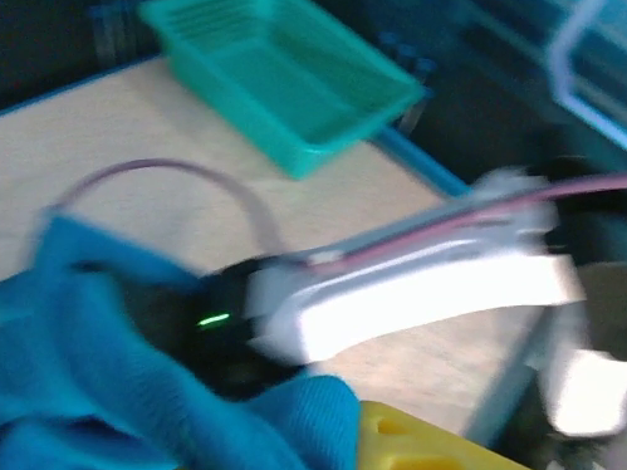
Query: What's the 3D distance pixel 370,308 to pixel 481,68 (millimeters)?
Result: I'd say 536 millimeters.
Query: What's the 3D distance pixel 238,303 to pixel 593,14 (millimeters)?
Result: I'd say 540 millimeters.
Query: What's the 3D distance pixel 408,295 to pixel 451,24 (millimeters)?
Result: I'd say 552 millimeters.
